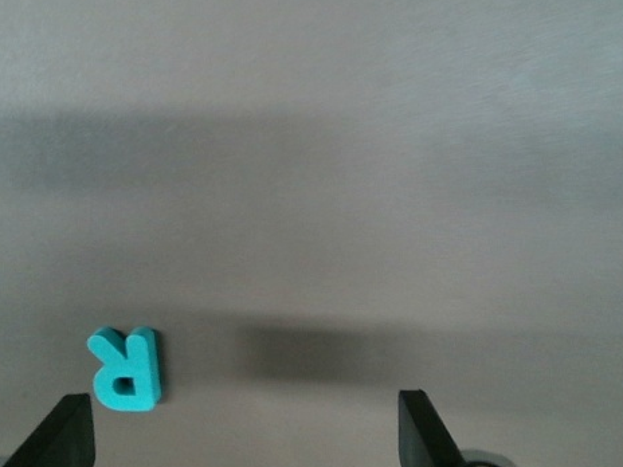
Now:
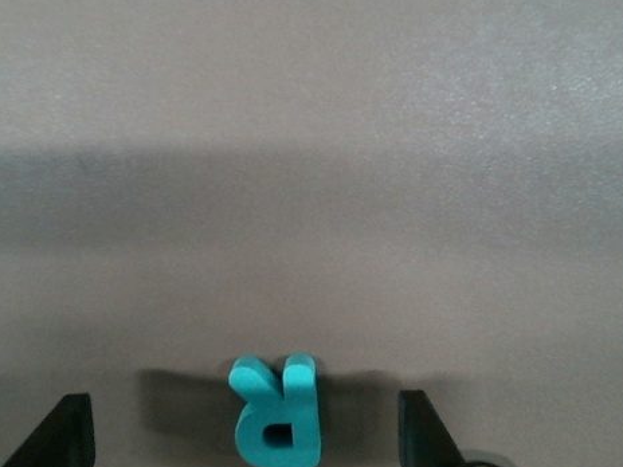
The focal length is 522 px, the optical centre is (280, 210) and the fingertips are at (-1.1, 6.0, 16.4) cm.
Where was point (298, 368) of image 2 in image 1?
[136, 337]
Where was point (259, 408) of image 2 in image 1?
[109, 365]
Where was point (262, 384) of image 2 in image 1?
[111, 348]
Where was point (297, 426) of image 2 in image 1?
[137, 379]
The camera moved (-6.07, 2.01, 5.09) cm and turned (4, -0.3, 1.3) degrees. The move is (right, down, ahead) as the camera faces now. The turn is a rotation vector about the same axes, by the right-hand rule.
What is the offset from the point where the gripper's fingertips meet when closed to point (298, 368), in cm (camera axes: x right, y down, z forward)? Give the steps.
Match in image 1: (136, 337)
Lens distortion: small
Corrected for the turn = (136, 337) rotated by (-4, 0.3, -1.3) degrees = (139, 379)
Shift in x = 139 - 298 = -159 px
Pixels from centre = 139 - 280 = -141 px
Depth = (focal length * move right - pixels from centre * move ahead) / shift = (522 * (-6.07) - (-141) * 5.09) / (-159) = (-3168.54 - (-717.69)) / (-159) = -2450.85 / (-159) = 15.4 cm
Right of the camera = (x - centre x) * depth / focal length = (298 - 280) * 15.4 / 522 = 0.5 cm
Down from the camera = (y - centre y) * depth / focal length = (368 - 210) * 15.4 / 522 = 4.7 cm
From the fingertips = (right, down, depth) - fingertips = (0.5, 4.7, 15.4) - (-1.1, 6.0, 16.4) = (1.6, -1.3, -1.0) cm
Between the fingers? maybe
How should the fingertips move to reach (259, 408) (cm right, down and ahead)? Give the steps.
Match in image 1: (109, 365)
Lens distortion: small
Corrected for the turn = (109, 365) rotated by (-4, 0.3, -1.3) degrees = (112, 409)
Shift in x = 112 - 259 = -147 px
Pixels from centre = 112 - 280 = -168 px
Depth = (focal length * move right - pixels from centre * move ahead) / shift = (522 * (-6.07) - (-168) * 5.09) / (-147) = (-3168.54 - (-855.12)) / (-147) = -2313.42 / (-147) = 15.7 cm
Right of the camera = (x - centre x) * depth / focal length = (259 - 280) * 15.7 / 522 = -0.6 cm
Down from the camera = (y - centre y) * depth / focal length = (408 - 210) * 15.7 / 522 = 6.0 cm
From the fingertips = (right, down, depth) - fingertips = (-0.6, 6.0, 15.7) - (-1.1, 6.0, 16.4) = (0.5, 0.0, -0.7) cm
Between the fingers? yes
